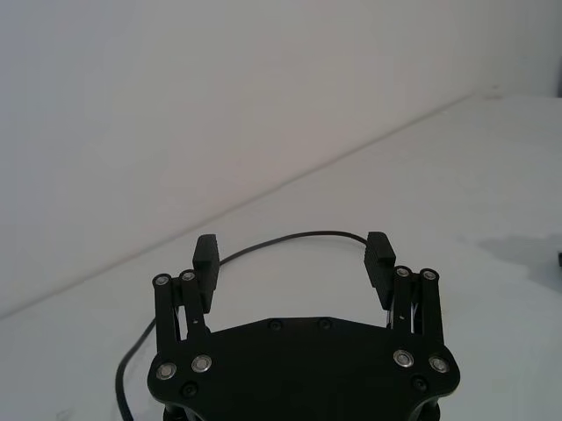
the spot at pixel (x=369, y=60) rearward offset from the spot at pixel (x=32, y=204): 0.148m
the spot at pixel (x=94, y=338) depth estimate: 0.370m
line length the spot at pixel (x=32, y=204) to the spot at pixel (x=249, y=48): 0.332m
